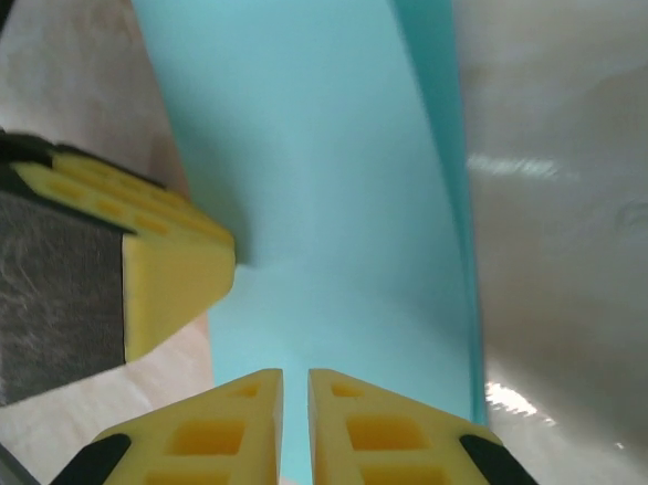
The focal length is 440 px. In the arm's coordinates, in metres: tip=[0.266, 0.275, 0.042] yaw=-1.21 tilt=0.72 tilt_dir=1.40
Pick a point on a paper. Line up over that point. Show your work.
Paper: pixel (278, 53)
Going straight down, the gripper lands at: (370, 340)
Error right in the image ≈ -0.029 m
Error up in the image ≈ 0.080 m
Image right, in the arm's axes = (cos(yaw), sin(yaw)) = (cos(-1.21), sin(-1.21)) = (0.353, -0.936)
Image up, in the arm's axes = (-sin(yaw), cos(yaw)) = (0.936, 0.353)
Move = error right * image right + error up * image up = -0.029 * (0.353, -0.936) + 0.080 * (0.936, 0.353) = (0.065, 0.055) m
Goal = tip + move = (0.266, 0.275) + (0.065, 0.055) = (0.331, 0.330) m
Length of the move = sqrt(0.065^2 + 0.055^2) = 0.085 m
Lined up to begin with (within 0.02 m)? 0.085 >= 0.02, so no
